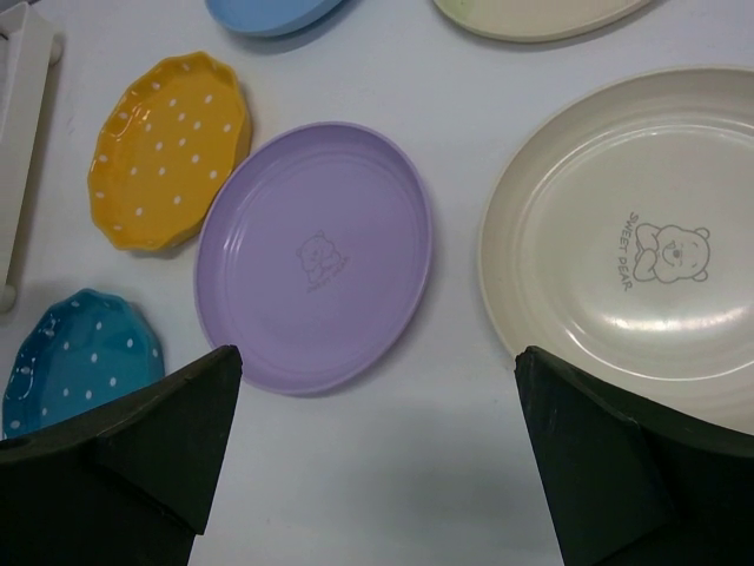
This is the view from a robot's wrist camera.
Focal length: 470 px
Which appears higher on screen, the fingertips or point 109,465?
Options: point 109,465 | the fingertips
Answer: the fingertips
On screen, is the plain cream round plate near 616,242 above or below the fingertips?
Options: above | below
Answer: above
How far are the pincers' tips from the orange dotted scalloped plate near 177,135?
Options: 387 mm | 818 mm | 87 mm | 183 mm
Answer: 387 mm
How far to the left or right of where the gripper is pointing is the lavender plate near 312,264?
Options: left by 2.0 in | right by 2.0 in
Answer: left by 2.0 in
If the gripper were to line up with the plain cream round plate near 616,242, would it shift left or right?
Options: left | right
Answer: right
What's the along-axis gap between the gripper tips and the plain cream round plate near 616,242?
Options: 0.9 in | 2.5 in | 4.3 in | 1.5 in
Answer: 4.3 in
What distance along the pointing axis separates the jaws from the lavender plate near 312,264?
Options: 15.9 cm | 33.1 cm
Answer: 15.9 cm
